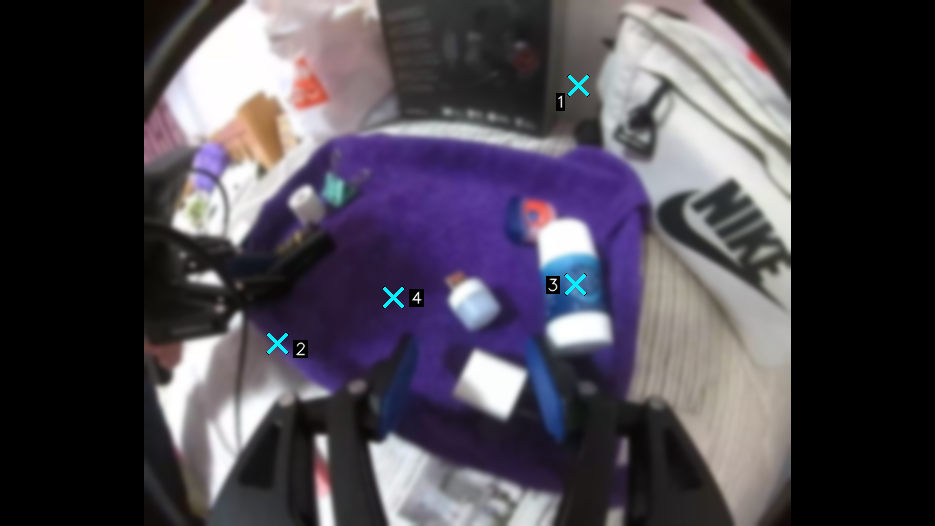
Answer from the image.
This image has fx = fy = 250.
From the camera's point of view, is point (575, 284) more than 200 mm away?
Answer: No
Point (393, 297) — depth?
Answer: 161 mm, roughly.
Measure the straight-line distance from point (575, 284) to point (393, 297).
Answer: 114 mm or so.
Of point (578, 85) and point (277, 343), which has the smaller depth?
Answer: Point (277, 343) is closer to the camera.
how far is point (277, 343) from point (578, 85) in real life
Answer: About 415 mm, straight-line.
